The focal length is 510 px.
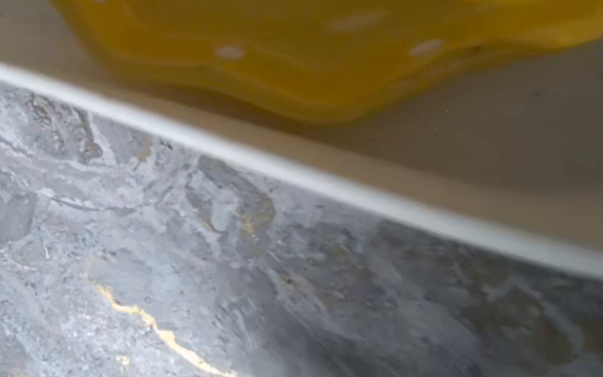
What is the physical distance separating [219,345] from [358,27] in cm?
8.7

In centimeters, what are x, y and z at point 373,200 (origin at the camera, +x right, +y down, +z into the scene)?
(0.7, 0.2, 6.1)

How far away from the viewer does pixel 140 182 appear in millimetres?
147

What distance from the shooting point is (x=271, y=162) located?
0.204 feet

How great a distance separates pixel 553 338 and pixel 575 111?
0.05 m

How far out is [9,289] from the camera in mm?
154

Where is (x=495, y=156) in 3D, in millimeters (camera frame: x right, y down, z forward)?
(43, -6, 136)

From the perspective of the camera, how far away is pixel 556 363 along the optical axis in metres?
0.14

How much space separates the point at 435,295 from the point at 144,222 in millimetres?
81

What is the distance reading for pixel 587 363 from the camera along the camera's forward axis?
13.5 cm

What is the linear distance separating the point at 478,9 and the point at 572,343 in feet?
0.24

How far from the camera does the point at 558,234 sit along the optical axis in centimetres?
6.1

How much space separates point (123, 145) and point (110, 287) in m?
0.04

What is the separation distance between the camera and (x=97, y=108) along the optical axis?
0.07 metres

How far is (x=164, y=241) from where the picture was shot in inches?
5.78

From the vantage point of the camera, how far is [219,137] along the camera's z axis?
2.49 inches

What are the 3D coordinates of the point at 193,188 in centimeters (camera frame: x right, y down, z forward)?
(-3.2, 0.0, 14.5)
